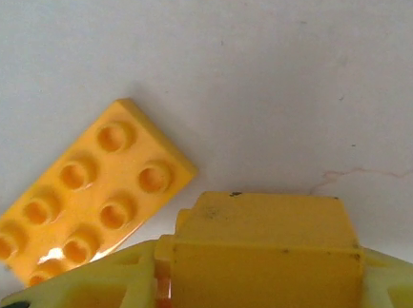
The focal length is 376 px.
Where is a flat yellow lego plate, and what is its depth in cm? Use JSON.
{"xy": [91, 187], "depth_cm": 11.1}
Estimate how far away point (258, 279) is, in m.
0.076
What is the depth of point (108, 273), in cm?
7.4
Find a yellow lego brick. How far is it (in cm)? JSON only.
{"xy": [268, 235], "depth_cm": 8.0}
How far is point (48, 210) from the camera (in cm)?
10.9
